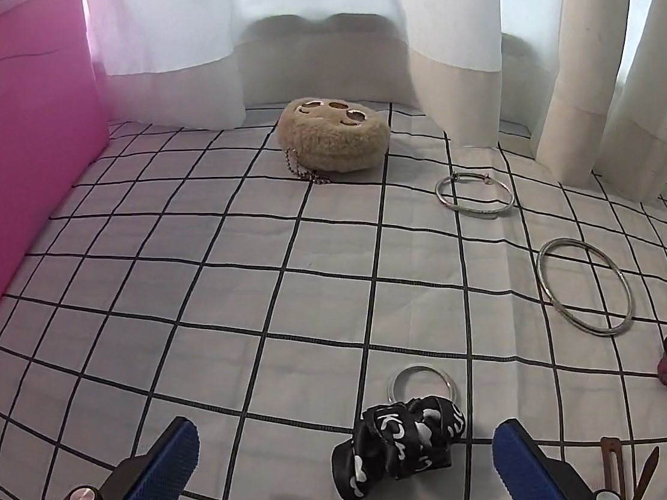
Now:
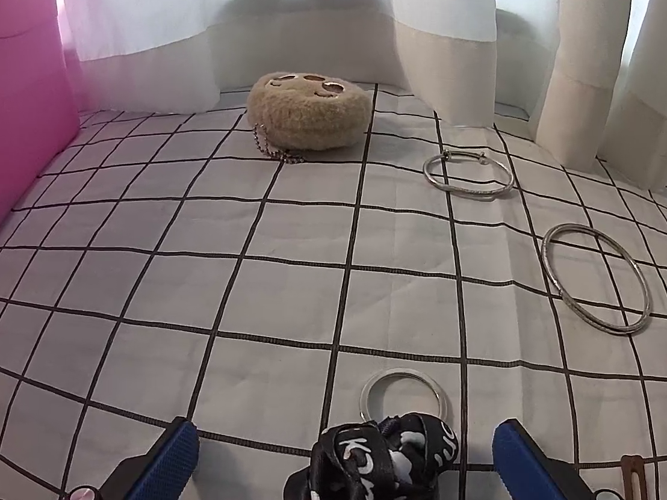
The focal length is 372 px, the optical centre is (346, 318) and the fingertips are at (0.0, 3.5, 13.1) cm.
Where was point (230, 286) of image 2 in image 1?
[275, 295]
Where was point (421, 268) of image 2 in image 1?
[435, 280]
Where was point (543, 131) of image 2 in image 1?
[543, 150]
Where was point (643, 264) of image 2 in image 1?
[629, 273]
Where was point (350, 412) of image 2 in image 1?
[379, 397]
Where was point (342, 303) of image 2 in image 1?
[370, 310]
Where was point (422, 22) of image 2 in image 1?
[435, 52]
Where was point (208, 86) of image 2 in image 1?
[237, 105]
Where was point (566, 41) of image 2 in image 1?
[564, 72]
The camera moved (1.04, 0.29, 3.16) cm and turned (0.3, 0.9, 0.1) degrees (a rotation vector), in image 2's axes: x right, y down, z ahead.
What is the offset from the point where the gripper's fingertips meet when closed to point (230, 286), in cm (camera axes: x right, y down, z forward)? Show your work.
Match in image 1: (275, 295)
Lens distortion: too large to triangulate
Depth by eye ≈ 14.8 cm
Right of the camera ≈ -4.8 cm
Down from the camera ≈ -1.3 cm
Offset = (right, down, depth) - fingertips = (-4.8, -1.3, 14.8) - (0.0, 3.5, 13.1) = (-4.8, -4.8, 1.7) cm
Between the fingers? no
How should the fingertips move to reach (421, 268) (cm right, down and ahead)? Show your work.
Match in image 1: (435, 280)
Lens distortion: small
Without the rotation = (435, 280) rotated by (-0.3, -0.9, -0.1) degrees = (429, 282)
Disparity in y = 282 - 268 = 14 px
Pixels from centre = 282 - 318 = -36 px
Depth = (focal length · move down - pixels from centre · move ahead) / disparity = (372 · 0.29 - (-36) · 3.16) / 14 = (107.88 - (-113.76)) / 14 = 221.64 / 14 = 15.8 cm
Right of the camera = (x - centre x) · depth / focal length = (421 - 346) · 15.8 / 372 = 3.2 cm
Down from the camera = (y - centre y) · depth / focal length = (268 - 318) · 15.8 / 372 = -2.1 cm
Offset = (right, down, depth) - fingertips = (3.2, -2.1, 15.8) - (0.0, 3.5, 13.1) = (3.2, -5.6, 2.7) cm
Between the fingers? no
